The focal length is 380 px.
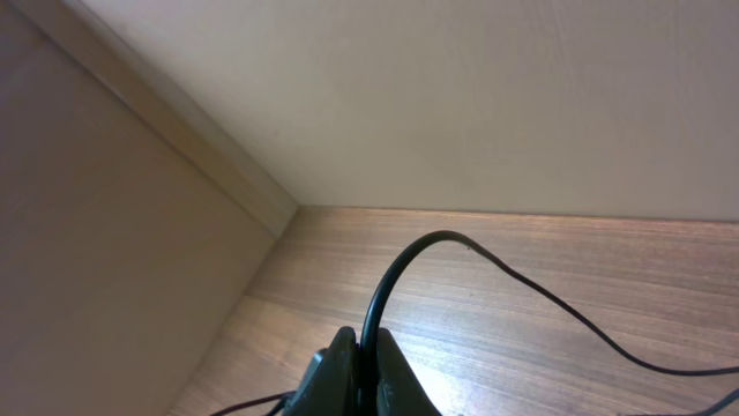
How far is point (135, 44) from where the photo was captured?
0.737 metres

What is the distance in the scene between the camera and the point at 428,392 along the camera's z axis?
1.717ft

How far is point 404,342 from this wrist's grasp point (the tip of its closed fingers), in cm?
53.3

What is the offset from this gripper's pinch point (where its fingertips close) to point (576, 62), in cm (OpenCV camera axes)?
(21.3, -18.0, 28.1)

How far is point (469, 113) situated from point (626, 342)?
33.2cm

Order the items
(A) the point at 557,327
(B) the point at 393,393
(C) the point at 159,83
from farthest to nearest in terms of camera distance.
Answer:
(C) the point at 159,83
(A) the point at 557,327
(B) the point at 393,393

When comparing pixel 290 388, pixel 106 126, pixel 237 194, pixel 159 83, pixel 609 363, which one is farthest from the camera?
pixel 237 194

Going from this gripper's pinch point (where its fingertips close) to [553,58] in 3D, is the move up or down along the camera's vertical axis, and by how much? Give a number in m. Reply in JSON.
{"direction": "up", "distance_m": 0.188}

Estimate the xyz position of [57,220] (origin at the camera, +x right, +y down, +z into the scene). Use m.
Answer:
(-0.574, 0.025, 0.689)

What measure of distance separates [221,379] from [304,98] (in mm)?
599

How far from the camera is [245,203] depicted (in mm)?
944

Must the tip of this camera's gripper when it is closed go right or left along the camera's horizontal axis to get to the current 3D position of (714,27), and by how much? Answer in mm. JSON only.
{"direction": "right", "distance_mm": 285}

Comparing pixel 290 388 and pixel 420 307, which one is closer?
pixel 420 307

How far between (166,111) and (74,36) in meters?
0.199

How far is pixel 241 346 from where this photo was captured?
0.809 meters

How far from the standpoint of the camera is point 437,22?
1.339ft

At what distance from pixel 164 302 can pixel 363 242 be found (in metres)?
0.454

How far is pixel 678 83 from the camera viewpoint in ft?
1.146

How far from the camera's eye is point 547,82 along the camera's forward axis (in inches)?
16.03

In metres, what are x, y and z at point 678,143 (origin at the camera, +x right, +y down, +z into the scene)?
(0.336, -0.068, 0.398)

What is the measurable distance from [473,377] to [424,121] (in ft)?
1.185

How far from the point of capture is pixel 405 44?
45.1 cm

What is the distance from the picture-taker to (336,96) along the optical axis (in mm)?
590

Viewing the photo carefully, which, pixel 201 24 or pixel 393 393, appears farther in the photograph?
pixel 201 24

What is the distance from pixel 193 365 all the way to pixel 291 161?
521 mm

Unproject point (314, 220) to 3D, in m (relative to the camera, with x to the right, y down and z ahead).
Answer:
(-0.131, 0.034, 0.962)

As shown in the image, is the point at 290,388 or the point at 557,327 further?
the point at 290,388
